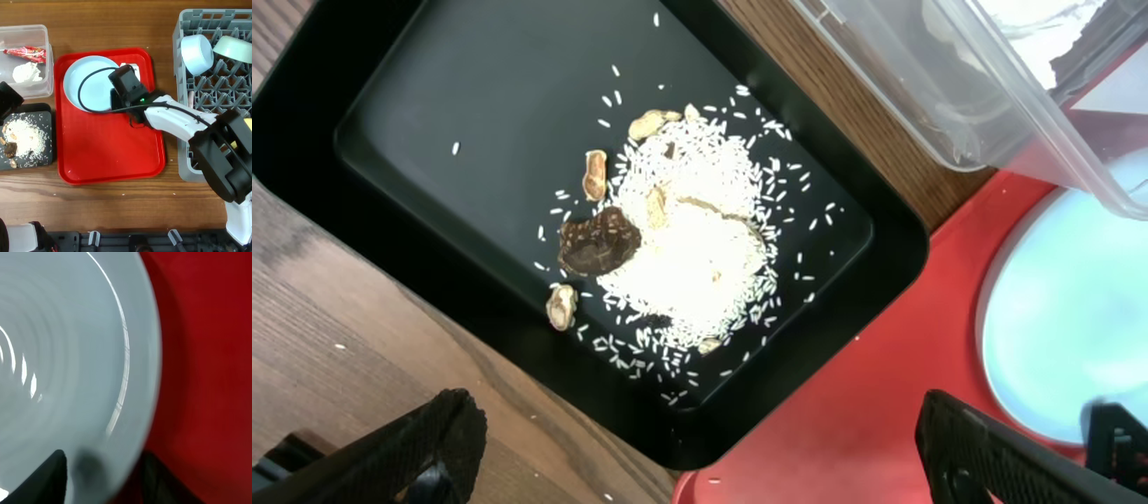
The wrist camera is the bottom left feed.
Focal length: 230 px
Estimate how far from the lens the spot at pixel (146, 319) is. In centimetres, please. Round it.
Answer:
9cm.
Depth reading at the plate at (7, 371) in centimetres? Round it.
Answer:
11cm.
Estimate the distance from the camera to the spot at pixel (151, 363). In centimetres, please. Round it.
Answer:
9cm.
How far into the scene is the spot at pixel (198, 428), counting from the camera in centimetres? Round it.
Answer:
10cm.
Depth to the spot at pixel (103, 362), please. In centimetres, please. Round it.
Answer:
10cm.
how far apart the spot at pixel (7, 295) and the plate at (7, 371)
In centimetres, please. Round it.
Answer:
4cm.
